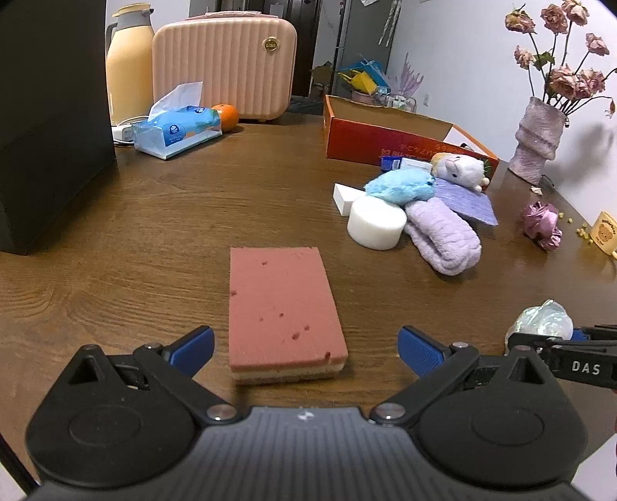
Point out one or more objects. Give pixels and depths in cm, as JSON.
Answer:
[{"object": "cream layer beneath", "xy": [289, 373], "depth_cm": 16.7}]

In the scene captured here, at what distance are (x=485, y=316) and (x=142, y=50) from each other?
0.769m

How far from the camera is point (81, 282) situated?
8.16 inches

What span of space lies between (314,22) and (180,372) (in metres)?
4.987

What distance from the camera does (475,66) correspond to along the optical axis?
1086mm

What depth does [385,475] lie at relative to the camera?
0.130 ft

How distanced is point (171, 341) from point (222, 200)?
7.43 inches

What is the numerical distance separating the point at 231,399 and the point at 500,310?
0.867 ft

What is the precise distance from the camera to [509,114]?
2.955ft

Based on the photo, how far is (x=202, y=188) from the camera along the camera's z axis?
1.124 ft

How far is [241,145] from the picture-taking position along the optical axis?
0.461 metres

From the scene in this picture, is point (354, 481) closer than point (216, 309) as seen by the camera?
Yes

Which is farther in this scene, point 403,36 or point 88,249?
point 403,36

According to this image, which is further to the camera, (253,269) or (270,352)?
(253,269)

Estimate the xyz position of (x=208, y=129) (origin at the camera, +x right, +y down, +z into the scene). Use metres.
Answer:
(-0.171, -0.223, 0.449)

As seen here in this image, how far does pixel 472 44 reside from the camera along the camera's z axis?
1.062 meters

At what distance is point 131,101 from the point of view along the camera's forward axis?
0.503 meters

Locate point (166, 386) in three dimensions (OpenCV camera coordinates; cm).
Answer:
(-3.9, 3.6, 6.8)
